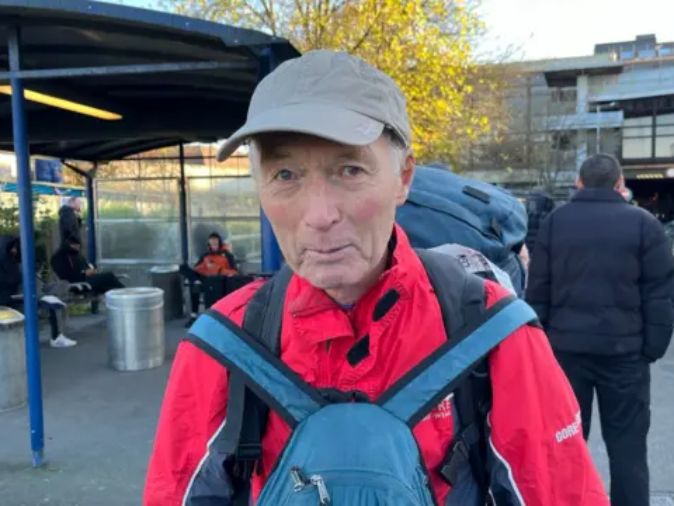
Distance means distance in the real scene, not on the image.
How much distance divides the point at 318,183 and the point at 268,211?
131 mm

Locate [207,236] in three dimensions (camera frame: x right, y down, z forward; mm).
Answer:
(-2413, -300, 12177)

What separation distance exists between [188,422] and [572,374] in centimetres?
267

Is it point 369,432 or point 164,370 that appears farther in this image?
point 164,370

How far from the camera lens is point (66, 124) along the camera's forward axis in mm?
8578

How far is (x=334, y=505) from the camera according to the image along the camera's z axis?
105cm

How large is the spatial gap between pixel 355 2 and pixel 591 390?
9005mm

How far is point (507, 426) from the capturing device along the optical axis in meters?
1.27

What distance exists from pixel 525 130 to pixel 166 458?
3014cm

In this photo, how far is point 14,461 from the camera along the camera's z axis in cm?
488

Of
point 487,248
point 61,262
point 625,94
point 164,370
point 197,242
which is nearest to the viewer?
point 487,248

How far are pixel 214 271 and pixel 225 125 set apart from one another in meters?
2.81

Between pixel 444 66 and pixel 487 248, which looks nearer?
pixel 487 248

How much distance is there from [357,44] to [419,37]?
124cm

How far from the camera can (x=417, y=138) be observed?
12.1m

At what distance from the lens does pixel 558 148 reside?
31494 millimetres

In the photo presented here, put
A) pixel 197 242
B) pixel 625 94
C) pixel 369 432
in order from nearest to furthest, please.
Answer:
1. pixel 369 432
2. pixel 197 242
3. pixel 625 94

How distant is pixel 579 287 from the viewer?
139 inches

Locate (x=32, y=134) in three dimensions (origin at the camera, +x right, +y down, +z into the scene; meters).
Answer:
(-3.99, -1.56, 8.62)

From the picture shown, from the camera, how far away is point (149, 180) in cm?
1249

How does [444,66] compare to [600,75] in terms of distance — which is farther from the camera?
[600,75]

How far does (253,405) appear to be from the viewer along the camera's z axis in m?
1.29

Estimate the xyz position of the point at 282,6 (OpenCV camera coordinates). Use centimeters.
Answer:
(-96, -438, 1164)
